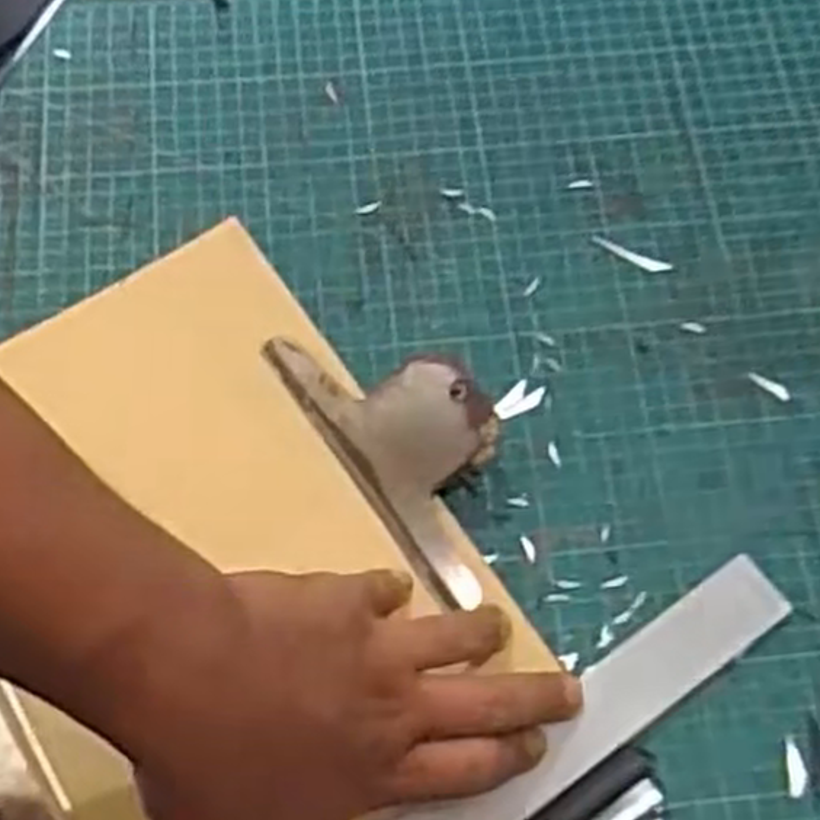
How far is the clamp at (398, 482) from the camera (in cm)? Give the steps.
Opposite edges: (282, 338), (472, 609)
Actual size ≈ 13.2 cm
Size in pixels = √((472 - 282)² + (609 - 338)²) = 331 px
Focal length ≈ 1160 px
Distance = focal length · actual size / size in pixels = 1160 · 13.2 / 331 = 46.3 cm
